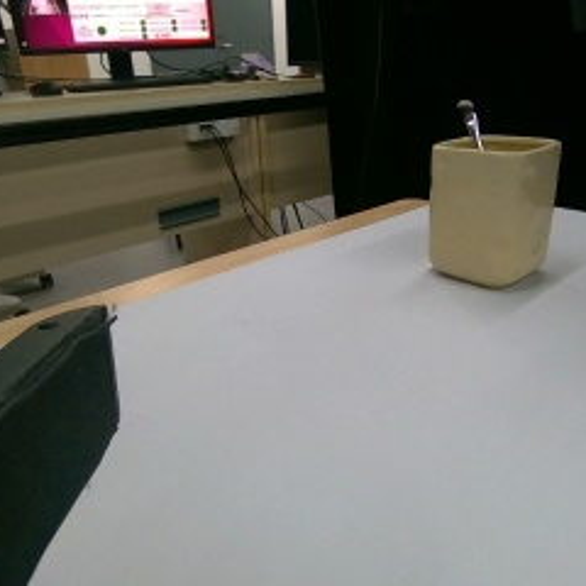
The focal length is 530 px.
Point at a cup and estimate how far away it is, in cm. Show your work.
Pixel: (494, 208)
Endpoints: (429, 207), (551, 214)
Size in the image = √((551 - 429)² + (214 - 207)²) = 122 px
Physical size ≈ 9.7 cm
Depth = focal length × physical size / size in the image = 530 × 9.7 / 122 = 42.1 cm
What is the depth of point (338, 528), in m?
0.218
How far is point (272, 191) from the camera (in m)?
1.762
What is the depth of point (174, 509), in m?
0.233
